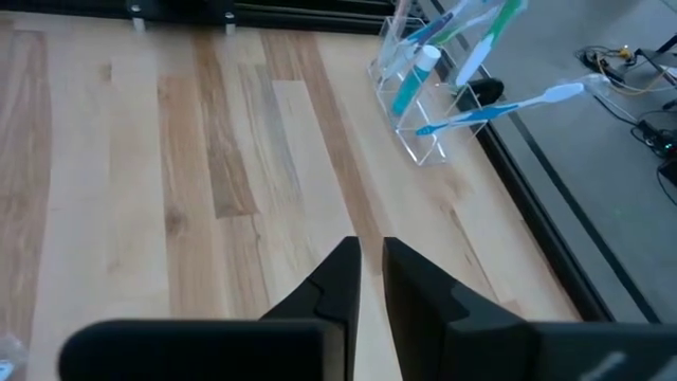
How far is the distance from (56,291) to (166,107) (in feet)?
0.667

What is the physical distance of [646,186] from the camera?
2172mm

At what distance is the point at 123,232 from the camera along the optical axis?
29.0 cm

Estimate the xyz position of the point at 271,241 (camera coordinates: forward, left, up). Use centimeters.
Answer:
(32.3, 6.4, -4.7)

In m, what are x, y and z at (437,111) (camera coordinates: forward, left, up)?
(0.487, -0.139, 0.113)

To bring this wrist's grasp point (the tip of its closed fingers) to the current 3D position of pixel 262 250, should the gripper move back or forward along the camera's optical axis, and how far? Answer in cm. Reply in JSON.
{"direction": "forward", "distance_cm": 20.7}

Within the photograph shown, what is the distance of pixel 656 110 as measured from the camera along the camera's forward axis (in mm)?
2767

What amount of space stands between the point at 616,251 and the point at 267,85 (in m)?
2.092

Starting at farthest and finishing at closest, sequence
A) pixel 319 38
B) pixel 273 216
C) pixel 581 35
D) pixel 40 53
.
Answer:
pixel 581 35
pixel 319 38
pixel 40 53
pixel 273 216

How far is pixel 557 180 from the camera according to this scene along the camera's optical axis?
1957mm

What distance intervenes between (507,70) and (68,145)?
2.707 metres

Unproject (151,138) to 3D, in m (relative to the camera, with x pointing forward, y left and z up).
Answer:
(0.345, 0.189, 0.054)

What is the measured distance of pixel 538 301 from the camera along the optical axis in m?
0.371

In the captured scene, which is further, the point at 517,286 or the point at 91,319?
the point at 517,286

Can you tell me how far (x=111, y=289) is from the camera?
0.266 metres

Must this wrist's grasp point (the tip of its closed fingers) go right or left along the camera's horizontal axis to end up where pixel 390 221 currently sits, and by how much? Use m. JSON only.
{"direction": "right", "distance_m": 0.045}

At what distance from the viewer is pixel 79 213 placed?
289mm

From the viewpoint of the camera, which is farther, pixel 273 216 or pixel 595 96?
pixel 595 96

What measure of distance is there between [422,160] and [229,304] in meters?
0.277

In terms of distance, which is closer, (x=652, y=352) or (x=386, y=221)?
(x=652, y=352)

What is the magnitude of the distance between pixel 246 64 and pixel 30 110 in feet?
0.745

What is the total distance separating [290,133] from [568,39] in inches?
141.50

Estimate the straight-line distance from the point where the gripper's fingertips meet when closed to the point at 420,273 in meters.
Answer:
0.032

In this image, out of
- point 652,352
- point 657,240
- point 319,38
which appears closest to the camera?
point 652,352

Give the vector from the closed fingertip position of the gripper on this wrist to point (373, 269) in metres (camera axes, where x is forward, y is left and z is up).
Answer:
(0.228, -0.023, -0.058)

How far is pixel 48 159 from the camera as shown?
30.5 centimetres

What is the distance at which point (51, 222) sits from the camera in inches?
10.97
